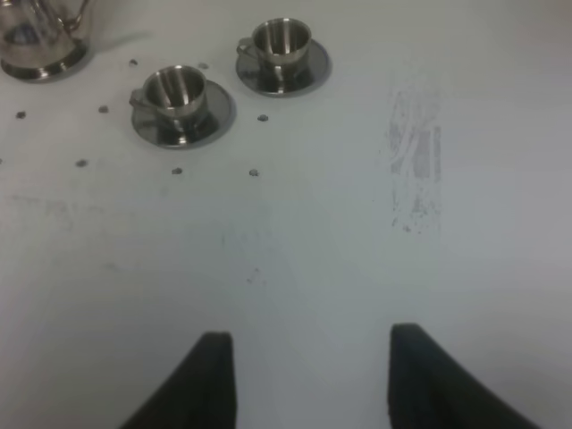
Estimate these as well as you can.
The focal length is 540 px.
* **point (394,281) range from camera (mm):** 409
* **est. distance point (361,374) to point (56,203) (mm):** 299
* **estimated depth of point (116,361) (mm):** 384
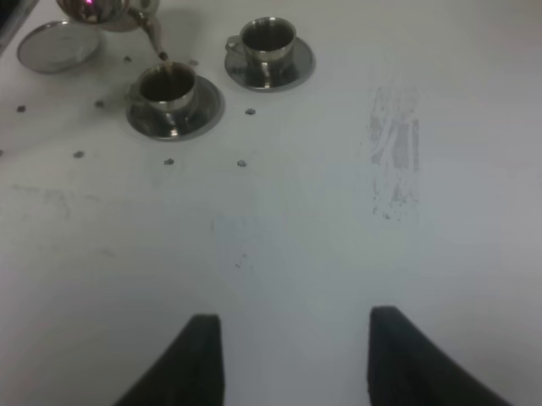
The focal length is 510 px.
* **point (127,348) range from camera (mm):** 380
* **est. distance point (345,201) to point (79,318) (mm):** 238
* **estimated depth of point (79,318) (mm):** 397
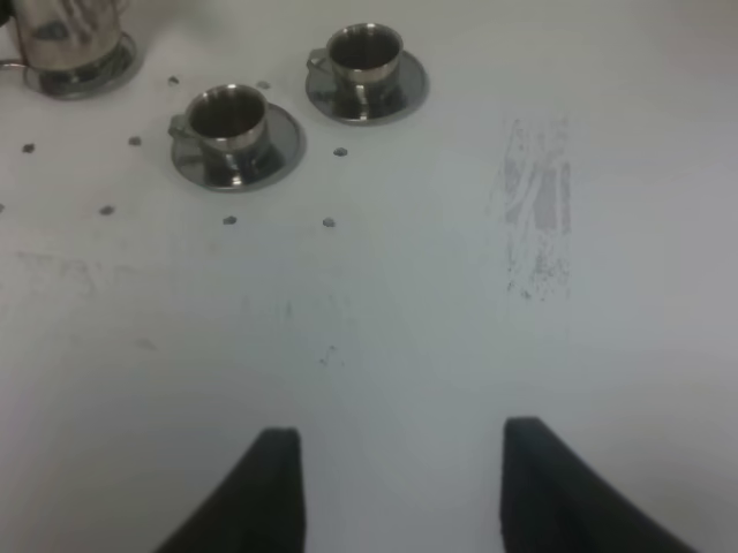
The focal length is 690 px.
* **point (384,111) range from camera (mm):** 542
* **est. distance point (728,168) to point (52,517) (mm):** 479
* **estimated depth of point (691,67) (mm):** 560
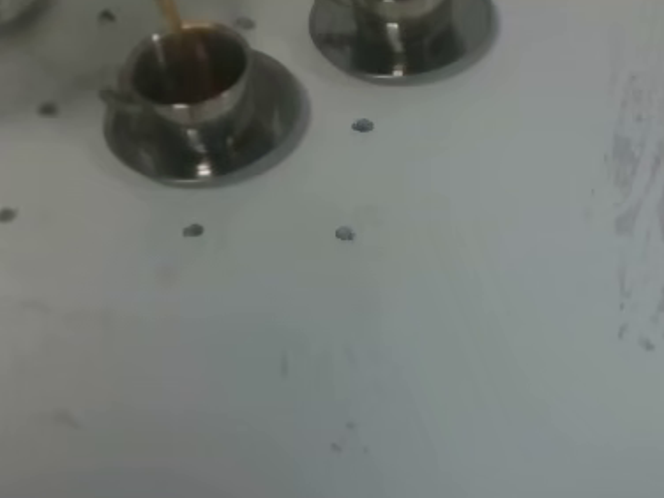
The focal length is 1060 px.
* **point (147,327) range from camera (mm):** 463
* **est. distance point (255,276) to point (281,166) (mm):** 68
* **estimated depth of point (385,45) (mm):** 551
